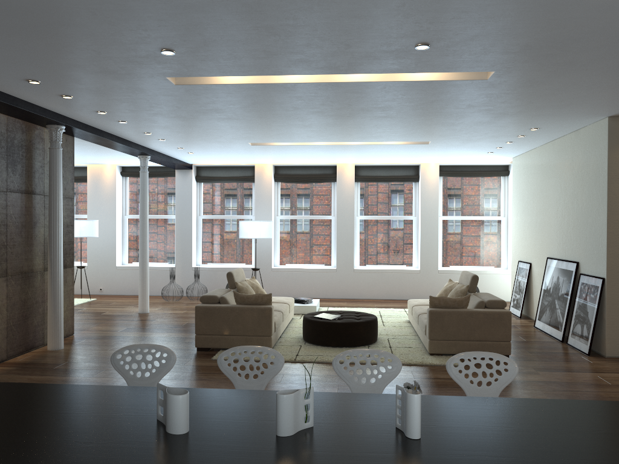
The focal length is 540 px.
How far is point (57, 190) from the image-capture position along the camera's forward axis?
6.90m

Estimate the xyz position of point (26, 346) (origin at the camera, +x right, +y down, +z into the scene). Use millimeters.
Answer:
(-3554, 1437, 6726)

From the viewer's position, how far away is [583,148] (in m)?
7.36

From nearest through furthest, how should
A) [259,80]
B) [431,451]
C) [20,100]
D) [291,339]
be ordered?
[431,451] < [259,80] < [20,100] < [291,339]

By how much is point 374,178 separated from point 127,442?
33.9ft

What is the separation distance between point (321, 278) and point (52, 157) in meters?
6.52

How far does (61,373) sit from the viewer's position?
5.84m

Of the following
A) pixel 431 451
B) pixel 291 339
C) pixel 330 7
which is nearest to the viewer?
pixel 431 451

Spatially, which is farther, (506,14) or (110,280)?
(110,280)

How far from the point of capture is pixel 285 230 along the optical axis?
40.6 ft

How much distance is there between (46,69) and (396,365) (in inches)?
155

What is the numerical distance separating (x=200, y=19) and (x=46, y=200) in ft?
15.2

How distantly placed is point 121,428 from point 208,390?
1.98 feet

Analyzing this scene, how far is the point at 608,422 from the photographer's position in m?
2.43

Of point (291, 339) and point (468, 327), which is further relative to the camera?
point (291, 339)

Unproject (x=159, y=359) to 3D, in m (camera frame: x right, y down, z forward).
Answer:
(-0.96, 0.82, 3.43)

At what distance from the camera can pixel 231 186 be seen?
12.5 meters

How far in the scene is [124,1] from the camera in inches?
130

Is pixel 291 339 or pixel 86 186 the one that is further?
pixel 86 186

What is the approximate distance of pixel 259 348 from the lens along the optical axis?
345cm

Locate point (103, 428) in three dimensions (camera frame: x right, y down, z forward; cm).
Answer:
(-89, 85, 232)

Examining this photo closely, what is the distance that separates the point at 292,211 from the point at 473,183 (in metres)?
4.13

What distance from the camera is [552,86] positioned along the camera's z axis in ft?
17.2
